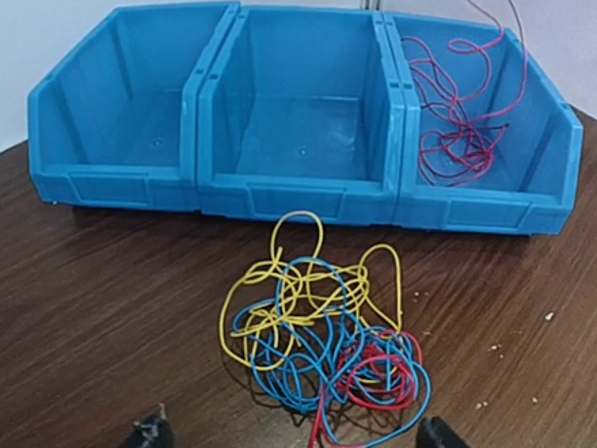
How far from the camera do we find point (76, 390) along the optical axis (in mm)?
274

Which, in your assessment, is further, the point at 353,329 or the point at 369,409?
the point at 353,329

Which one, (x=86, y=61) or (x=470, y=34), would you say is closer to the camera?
(x=86, y=61)

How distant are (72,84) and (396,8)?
0.617m

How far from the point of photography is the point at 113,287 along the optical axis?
33.7cm

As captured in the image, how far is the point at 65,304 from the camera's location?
32.2 centimetres

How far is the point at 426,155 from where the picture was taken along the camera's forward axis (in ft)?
1.484

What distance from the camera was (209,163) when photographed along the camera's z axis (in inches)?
13.21

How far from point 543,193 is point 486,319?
12.8 centimetres

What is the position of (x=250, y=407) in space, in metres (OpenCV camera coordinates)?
(-0.030, 0.118, 0.276)

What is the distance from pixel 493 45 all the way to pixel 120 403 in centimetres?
49.4

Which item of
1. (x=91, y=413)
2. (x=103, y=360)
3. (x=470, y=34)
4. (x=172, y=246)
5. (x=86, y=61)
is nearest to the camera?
(x=91, y=413)

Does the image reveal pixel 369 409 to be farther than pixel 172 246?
No

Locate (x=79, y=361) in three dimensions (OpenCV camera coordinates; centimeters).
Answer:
(-15.5, 9.9, 29.0)

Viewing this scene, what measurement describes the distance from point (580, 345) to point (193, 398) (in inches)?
11.38

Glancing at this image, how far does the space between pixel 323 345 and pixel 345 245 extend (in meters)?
0.098

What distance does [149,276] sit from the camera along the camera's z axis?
0.346m

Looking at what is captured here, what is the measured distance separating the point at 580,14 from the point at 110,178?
625 millimetres

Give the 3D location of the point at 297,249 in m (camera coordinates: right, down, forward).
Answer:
(-0.001, 0.020, 0.370)

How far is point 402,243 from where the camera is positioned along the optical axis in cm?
37.5

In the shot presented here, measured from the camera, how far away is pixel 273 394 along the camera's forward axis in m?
0.281

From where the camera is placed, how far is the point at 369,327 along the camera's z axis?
311 millimetres

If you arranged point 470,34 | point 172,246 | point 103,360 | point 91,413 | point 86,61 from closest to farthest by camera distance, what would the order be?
point 91,413 < point 103,360 < point 172,246 < point 86,61 < point 470,34
